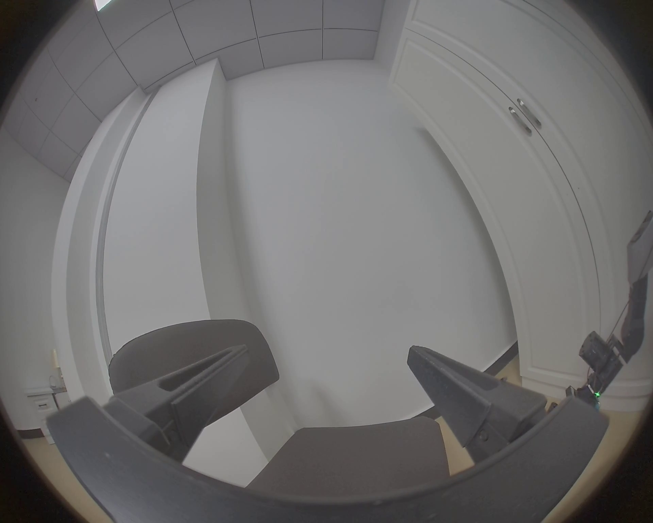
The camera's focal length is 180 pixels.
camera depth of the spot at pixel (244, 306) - 25.6 in
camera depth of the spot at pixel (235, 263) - 27.5 in
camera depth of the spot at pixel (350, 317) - 27.3 in
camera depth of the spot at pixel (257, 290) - 27.8 in
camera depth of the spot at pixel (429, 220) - 31.4 in
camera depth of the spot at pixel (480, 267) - 29.8 in
